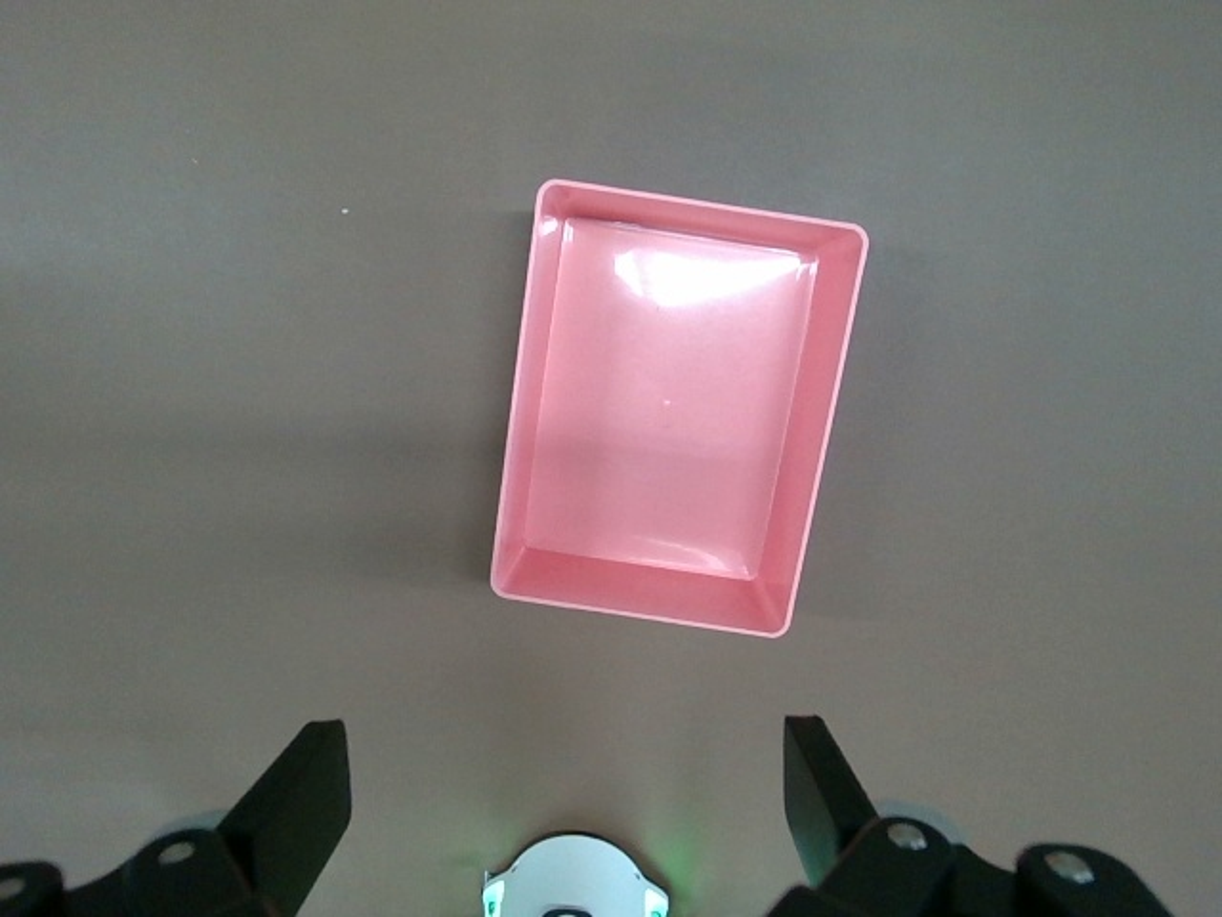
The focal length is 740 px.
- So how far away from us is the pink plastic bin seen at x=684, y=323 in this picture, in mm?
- Maybe 639 mm.
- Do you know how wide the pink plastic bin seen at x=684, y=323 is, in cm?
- Best guess: 24.6 cm.
